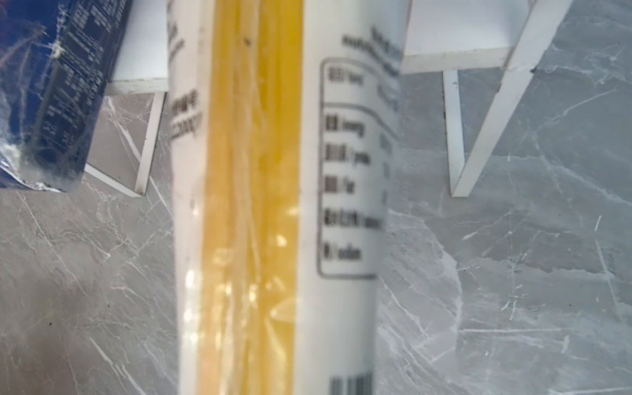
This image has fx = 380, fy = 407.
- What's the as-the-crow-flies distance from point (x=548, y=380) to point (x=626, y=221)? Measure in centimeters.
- 11.8 centimeters
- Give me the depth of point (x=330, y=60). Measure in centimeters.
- 6.1 centimeters
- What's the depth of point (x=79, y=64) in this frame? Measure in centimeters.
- 16.5 centimeters
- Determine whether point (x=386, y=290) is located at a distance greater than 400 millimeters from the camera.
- No
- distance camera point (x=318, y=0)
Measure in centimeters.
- 6.1 centimeters
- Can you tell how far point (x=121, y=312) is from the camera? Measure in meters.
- 0.321 meters
